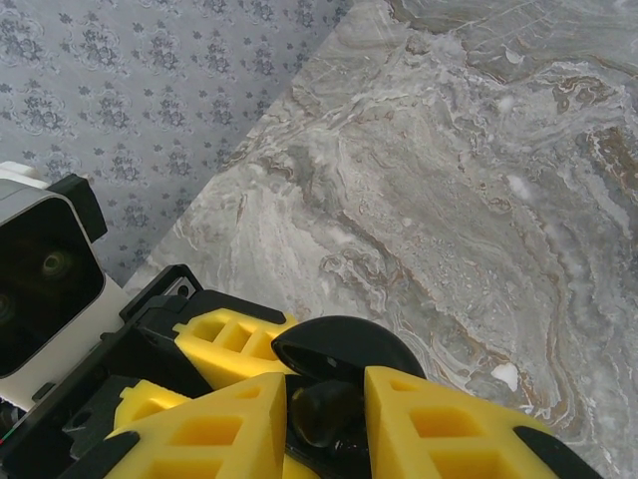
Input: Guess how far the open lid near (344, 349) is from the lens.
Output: 10.1 centimetres
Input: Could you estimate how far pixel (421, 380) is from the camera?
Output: 8.2 centimetres
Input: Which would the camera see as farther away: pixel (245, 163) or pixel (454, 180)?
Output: Pixel (245, 163)
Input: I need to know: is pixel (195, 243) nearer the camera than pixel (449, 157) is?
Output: No
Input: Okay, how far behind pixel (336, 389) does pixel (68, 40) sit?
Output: 39.9 centimetres
